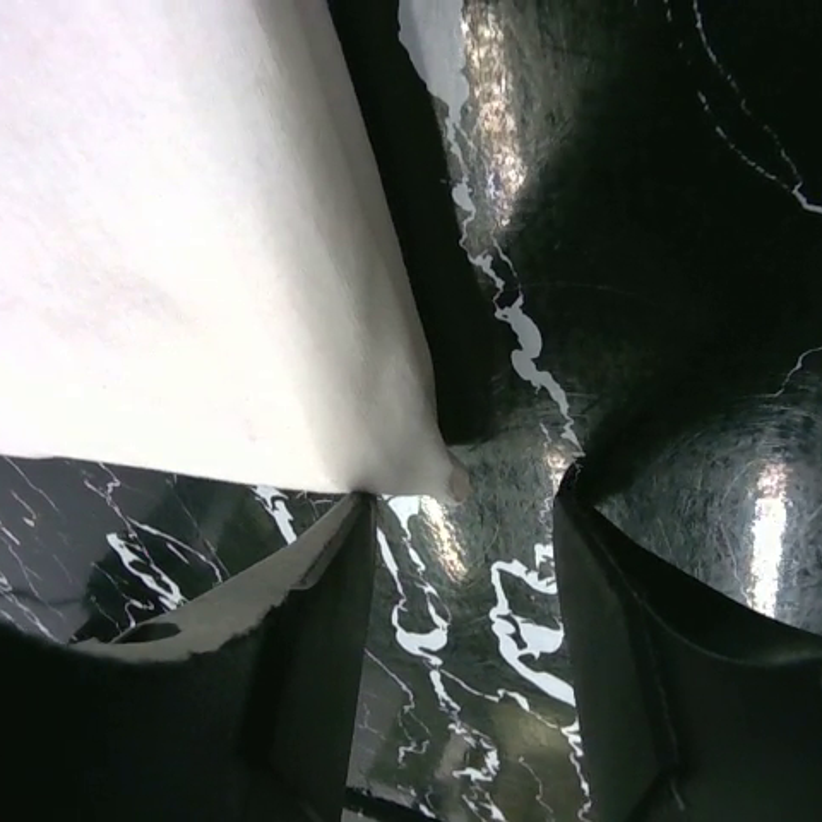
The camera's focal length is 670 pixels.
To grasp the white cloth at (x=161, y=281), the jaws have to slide left.
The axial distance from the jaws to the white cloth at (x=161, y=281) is 0.8 inches.
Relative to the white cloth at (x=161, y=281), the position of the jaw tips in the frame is lower.
